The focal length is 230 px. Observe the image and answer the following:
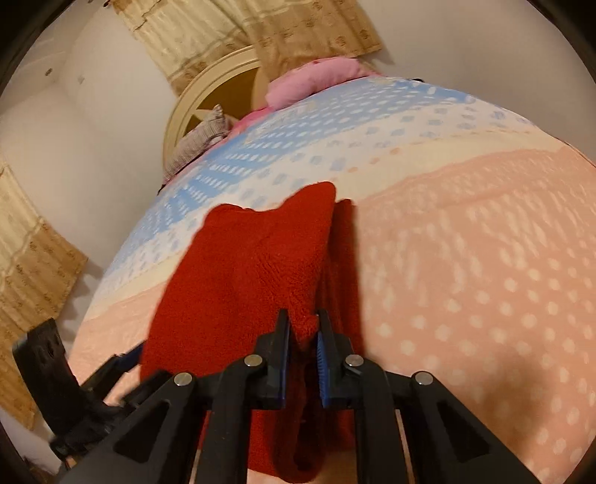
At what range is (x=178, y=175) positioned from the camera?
4.221ft

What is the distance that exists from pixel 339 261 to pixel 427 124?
30.0 centimetres

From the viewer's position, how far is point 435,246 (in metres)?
0.160

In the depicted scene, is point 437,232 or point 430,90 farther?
point 430,90

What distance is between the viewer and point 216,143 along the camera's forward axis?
1288mm

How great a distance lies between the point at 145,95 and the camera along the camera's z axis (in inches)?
48.24

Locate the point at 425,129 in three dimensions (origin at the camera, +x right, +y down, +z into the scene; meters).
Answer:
(0.196, -0.201, 0.280)

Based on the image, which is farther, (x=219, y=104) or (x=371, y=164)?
(x=219, y=104)

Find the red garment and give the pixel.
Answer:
[260,260]

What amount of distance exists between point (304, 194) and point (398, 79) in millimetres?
770

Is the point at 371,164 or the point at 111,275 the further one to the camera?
the point at 111,275

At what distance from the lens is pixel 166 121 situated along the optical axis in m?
1.439

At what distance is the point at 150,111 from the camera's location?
1.344 m

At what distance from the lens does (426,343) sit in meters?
0.117

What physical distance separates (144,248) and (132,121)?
5.829 ft

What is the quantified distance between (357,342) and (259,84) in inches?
68.34

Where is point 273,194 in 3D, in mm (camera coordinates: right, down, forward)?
(-43, -100, 359)

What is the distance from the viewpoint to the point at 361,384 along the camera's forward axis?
0.064m
